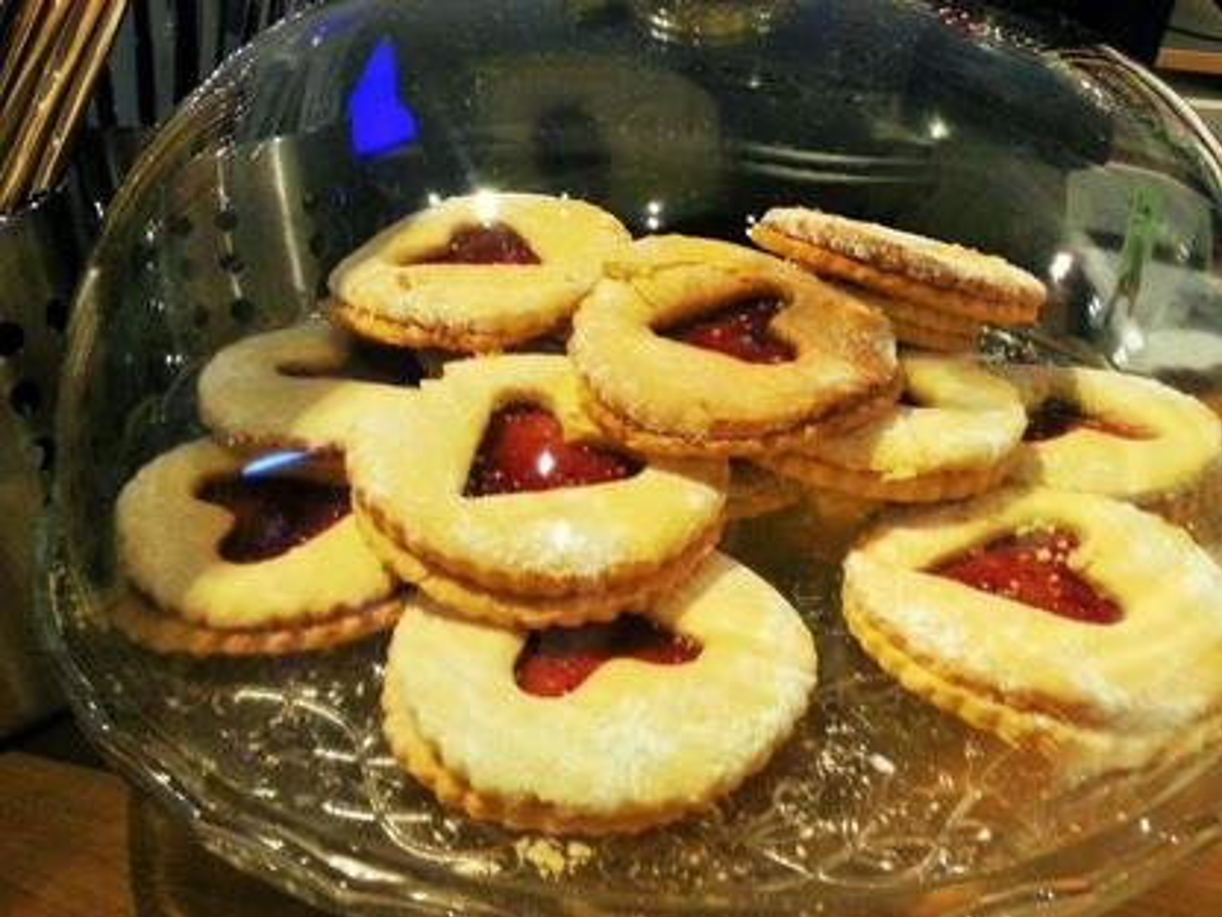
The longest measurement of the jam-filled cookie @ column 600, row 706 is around 78 millimeters.
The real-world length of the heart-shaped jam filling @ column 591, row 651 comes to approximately 35 millimeters.
